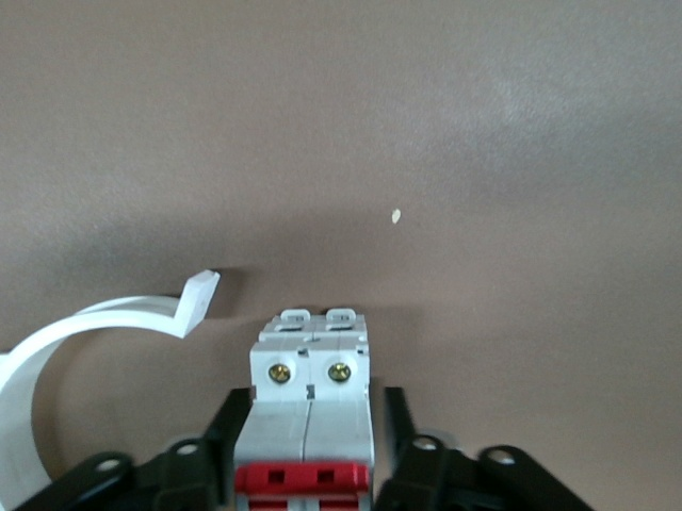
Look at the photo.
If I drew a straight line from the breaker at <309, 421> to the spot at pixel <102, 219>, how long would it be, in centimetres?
11.0
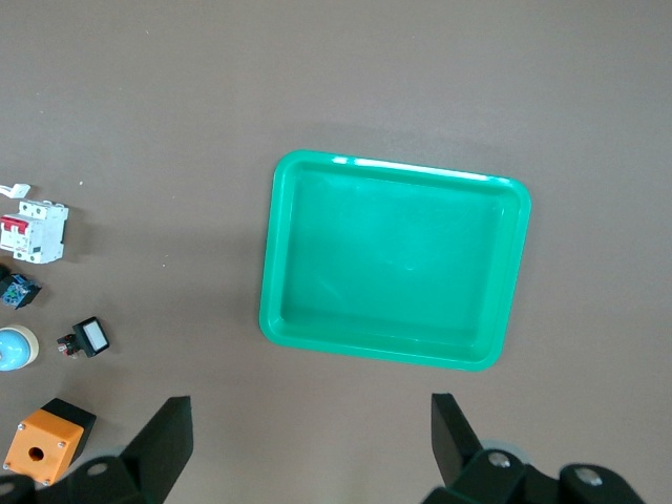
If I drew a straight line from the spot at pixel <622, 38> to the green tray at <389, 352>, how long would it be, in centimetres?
49.8
